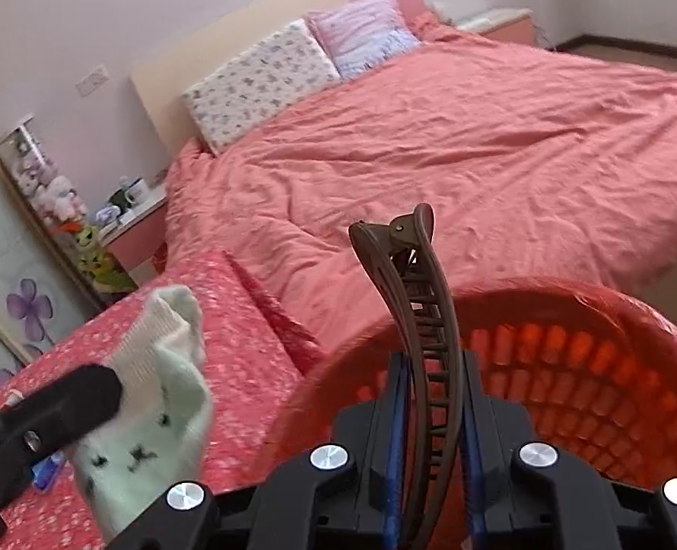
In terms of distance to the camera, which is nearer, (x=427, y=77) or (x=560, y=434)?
(x=560, y=434)

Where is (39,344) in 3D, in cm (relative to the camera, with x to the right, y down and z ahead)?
(-135.9, 32.0, 178.2)

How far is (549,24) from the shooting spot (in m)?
2.40

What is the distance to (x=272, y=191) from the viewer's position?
1334 mm

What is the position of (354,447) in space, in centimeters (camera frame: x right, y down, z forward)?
(0.2, 3.2, 8.3)

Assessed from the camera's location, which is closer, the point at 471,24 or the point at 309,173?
the point at 309,173

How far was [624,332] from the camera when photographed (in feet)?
0.74

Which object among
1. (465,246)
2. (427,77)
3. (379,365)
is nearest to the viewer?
(379,365)

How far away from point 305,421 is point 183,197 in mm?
1521

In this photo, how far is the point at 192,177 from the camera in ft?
5.91

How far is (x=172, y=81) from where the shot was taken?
201.7cm

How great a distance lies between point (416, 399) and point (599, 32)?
3087 millimetres

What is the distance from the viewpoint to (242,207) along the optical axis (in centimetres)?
134.8

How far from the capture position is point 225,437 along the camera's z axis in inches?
12.28

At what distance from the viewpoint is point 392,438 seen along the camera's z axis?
0.08 m

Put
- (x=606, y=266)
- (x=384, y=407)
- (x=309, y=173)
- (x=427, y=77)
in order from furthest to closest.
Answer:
1. (x=427, y=77)
2. (x=309, y=173)
3. (x=606, y=266)
4. (x=384, y=407)

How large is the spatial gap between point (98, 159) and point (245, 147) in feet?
3.09

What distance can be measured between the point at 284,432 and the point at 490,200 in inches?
24.91

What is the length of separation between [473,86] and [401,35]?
864mm

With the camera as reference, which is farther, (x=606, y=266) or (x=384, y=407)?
(x=606, y=266)

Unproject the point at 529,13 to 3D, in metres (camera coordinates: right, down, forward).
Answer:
(0.926, -1.348, 1.987)

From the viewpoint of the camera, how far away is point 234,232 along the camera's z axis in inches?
48.06

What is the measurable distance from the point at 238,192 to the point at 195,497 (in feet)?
4.83
